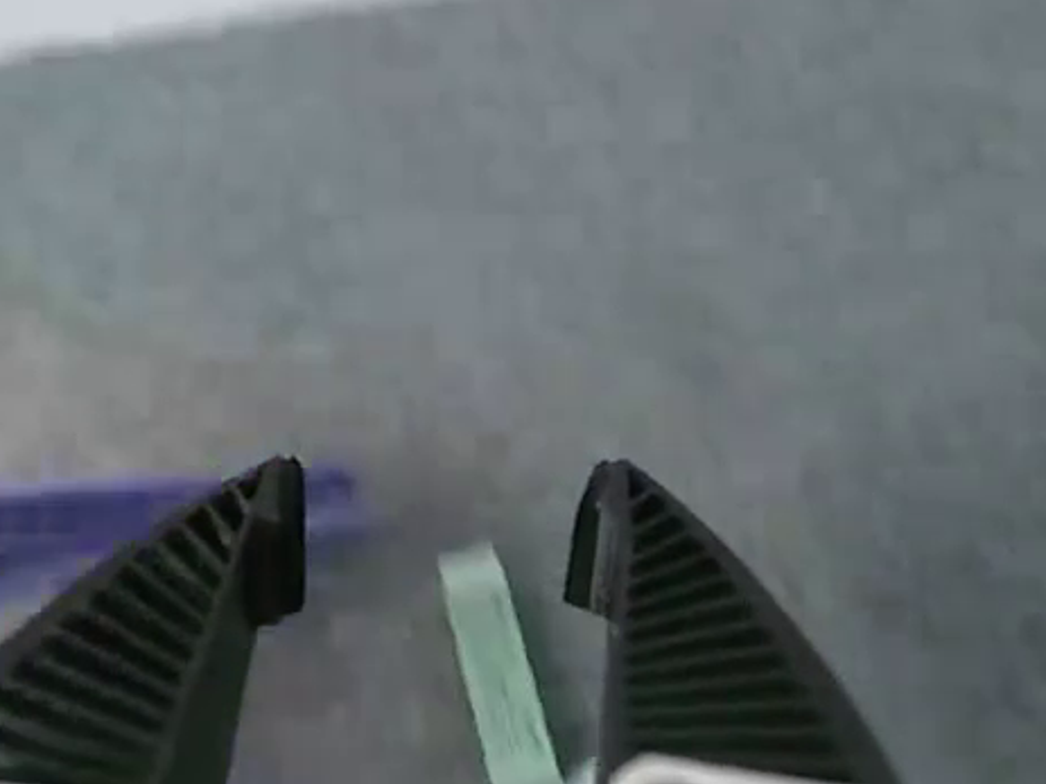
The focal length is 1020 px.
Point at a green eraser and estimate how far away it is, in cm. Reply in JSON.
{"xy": [491, 683], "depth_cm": 24.3}
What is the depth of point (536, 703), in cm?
23.8
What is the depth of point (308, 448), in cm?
32.2
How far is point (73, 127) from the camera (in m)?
0.470
